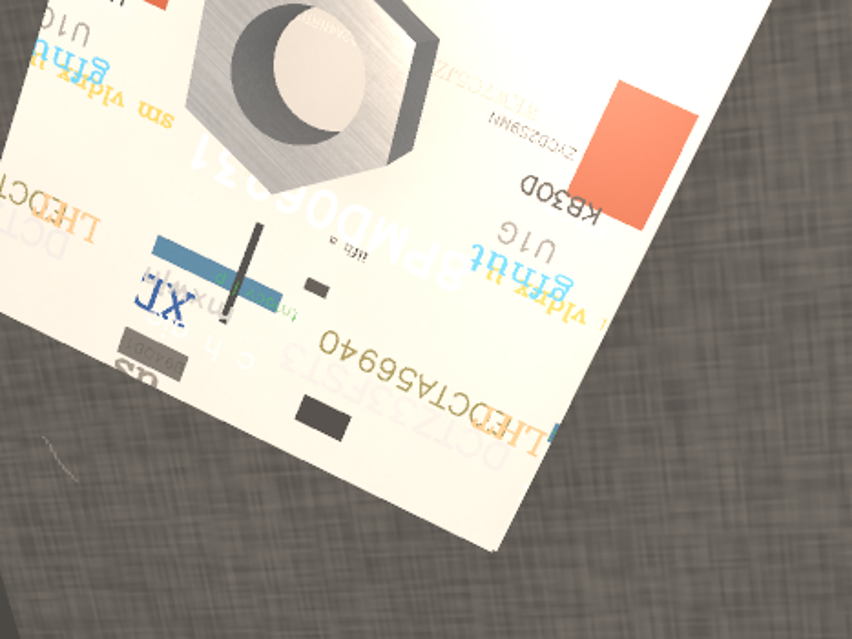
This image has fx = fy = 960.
Q: Need to know: does aligning with the spot at (635, 243) require a leftward move of the jaws?
A: no
Q: aligned with the nut within 21 millimetres?
A: no
Q: Based on the wrist camera, what up or down move of the end effector aligns it with the book? Write numbers in words.
A: sixteen millimetres up
Q: Quick check: fingertips to the book, along the approach axis, how far? Write numbers in words.
A: one hundred four millimetres
Q: How much does the wrist need to advance for the fingertips to be even with the nut? Write numbers in words.
A: one hundred millimetres
Q: Would moving the gripper 190 millimetres in its pointing direction leave it still before the spot at (635, 243)?
A: no
Q: Lateral offset, tool tip to the book? Write numbers in words.
A: seven millimetres to the right
